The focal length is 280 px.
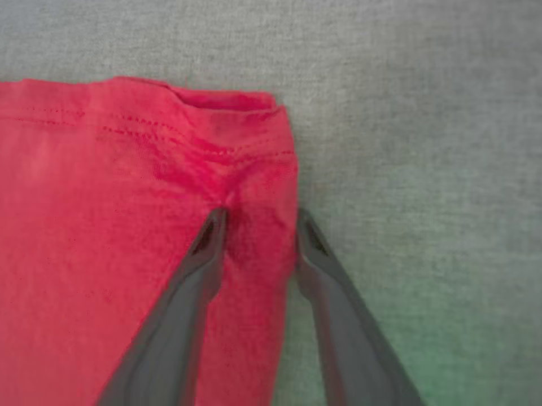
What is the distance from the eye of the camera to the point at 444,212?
99 mm

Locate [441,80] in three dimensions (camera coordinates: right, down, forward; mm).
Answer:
(61, -44, 99)

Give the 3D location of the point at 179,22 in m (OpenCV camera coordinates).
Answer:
(-0.042, -0.084, 0.122)

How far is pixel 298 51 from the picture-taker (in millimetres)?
111

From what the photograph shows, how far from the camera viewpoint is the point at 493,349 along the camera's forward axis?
0.319ft

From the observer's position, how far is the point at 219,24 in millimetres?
118

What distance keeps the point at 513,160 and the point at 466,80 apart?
1.26 inches

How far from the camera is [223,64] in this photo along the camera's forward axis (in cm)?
11.8

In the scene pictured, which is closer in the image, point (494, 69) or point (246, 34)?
point (494, 69)

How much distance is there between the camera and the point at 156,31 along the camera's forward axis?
12.5cm

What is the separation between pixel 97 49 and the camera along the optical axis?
129 millimetres

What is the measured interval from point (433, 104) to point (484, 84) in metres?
0.017

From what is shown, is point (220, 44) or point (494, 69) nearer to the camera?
point (494, 69)

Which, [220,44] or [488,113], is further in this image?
[220,44]

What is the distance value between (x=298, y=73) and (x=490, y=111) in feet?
0.228

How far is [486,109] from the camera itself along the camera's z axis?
96 mm

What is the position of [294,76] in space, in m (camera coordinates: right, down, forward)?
(0.010, -0.051, 0.110)

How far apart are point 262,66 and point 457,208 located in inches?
3.65

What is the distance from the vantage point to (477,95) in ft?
0.318

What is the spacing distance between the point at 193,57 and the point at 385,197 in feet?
0.332

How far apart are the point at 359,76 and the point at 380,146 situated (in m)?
0.028
